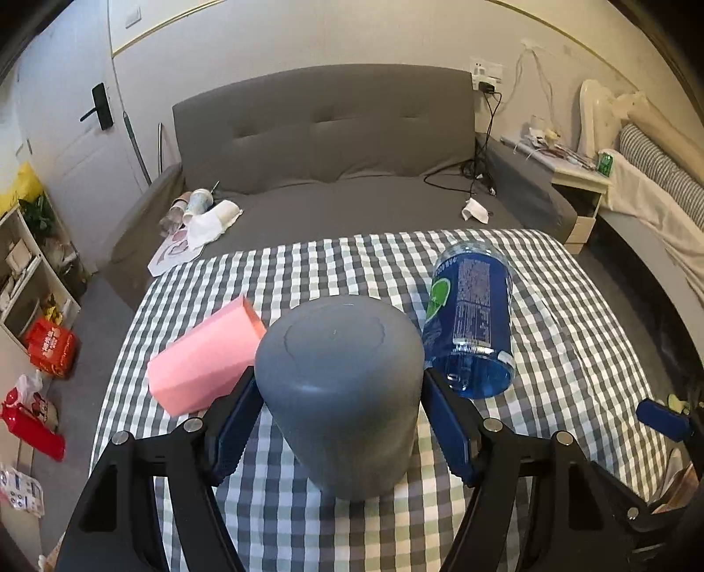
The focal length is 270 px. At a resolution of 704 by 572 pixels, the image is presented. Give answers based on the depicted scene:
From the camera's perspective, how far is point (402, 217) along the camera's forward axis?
0.72 meters

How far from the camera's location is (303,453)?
105 millimetres

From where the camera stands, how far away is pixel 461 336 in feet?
0.47

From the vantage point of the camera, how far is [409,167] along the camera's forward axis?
35.40 inches

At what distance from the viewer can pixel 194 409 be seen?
16.9 cm

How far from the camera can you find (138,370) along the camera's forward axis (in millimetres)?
211

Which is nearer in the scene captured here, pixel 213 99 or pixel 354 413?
pixel 354 413

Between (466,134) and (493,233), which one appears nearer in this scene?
(493,233)

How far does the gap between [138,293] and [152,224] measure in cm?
24.7

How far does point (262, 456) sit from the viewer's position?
0.16 m

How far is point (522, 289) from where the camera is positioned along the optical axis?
0.775 feet

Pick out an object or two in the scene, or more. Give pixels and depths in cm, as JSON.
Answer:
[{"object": "checked tablecloth", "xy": [572, 343], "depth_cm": 19.1}, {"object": "blue plastic bottle", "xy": [473, 317], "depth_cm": 14.9}, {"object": "pink box", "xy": [203, 357], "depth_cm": 15.8}, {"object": "grey cup", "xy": [343, 396], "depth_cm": 8.0}, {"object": "grey sofa", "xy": [335, 145], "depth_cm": 84.9}]

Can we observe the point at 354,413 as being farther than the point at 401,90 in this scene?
No

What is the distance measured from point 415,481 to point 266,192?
96.9 cm

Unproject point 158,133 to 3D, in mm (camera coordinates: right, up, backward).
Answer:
(-785, 721, -793)

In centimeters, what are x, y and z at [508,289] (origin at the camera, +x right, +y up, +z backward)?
(11.9, 0.8, -16.6)

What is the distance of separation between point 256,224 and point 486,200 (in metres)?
0.75

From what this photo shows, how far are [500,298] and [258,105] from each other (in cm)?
98.4
